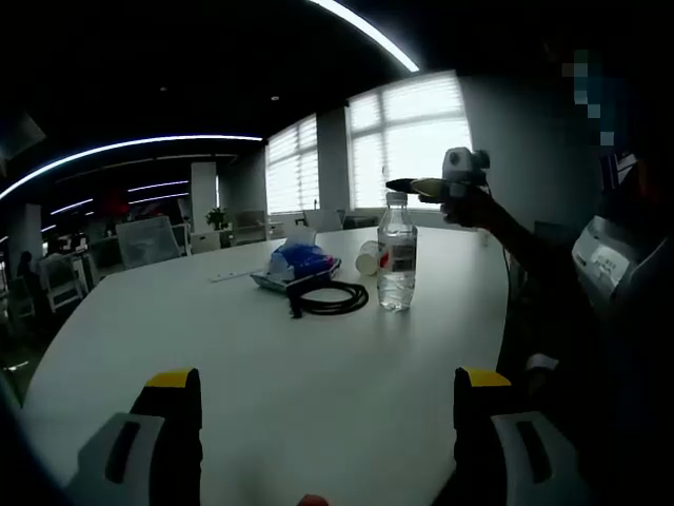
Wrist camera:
Which one is less deep in the scene, the spot at pixel <246, 296> or the spot at pixel <146, 229>? Tell me briefly. -> The spot at pixel <246, 296> is nearer.
Which is farther out, the spot at pixel <418, 416> or the spot at pixel <367, 256>? Tell me briefly. -> The spot at pixel <367, 256> lies farther out.
Quick one: depth of the spot at pixel <451, 293>? Tell me briefly. -> About 14.6 in from the camera.
I need to know: is the spot at pixel <333, 221> nearer the camera than the spot at pixel <433, 240> is? Write 1 for yes and 0 for no. -> 0
Distance of the spot at pixel <367, 256> relative to the spot at pixel <333, 221>? Tell me briefly. -> Close to 76.9 in.
Using depth, how far is the spot at pixel <146, 229> from the spot at pixel <433, 240>? Tell me briefly. -> About 67.4 in.
Between the spot at pixel <246, 296> and the spot at pixel <451, 293>, how far is it? Tell me briefly. -> Just about 15.1 in.
